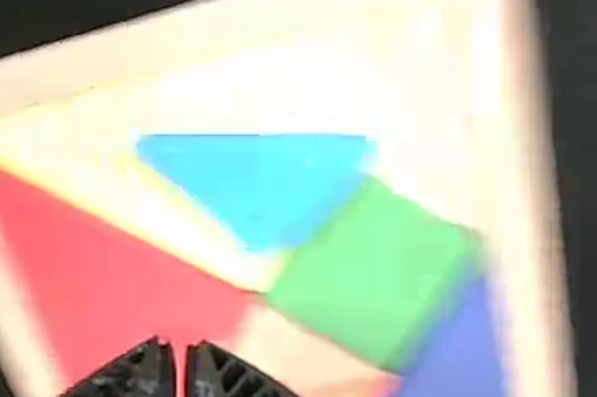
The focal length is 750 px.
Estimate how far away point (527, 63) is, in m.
0.153
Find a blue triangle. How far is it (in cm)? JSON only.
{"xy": [271, 186], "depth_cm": 16.2}
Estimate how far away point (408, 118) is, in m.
0.157
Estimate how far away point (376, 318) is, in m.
0.176
